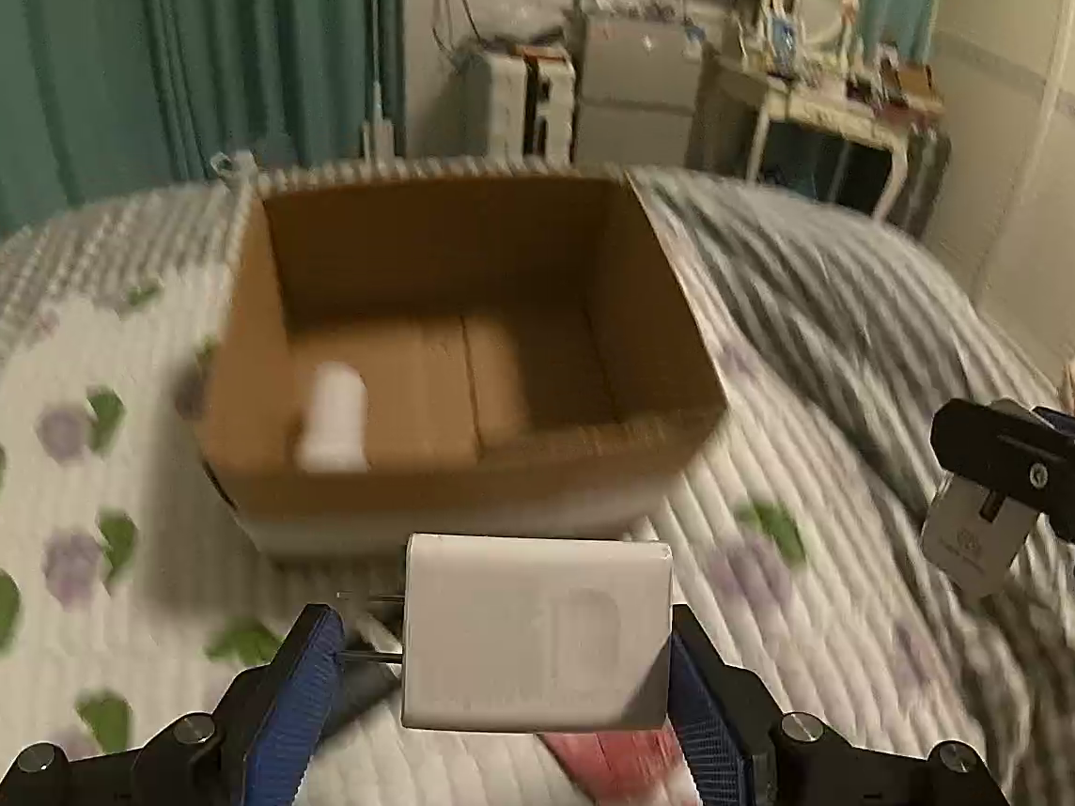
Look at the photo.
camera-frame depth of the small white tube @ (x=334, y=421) 30.2cm
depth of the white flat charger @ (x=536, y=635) 10.6cm
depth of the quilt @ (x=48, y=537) 25.8cm
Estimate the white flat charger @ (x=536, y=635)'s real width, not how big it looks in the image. 5.3cm
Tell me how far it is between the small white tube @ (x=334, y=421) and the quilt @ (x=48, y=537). 18.8cm
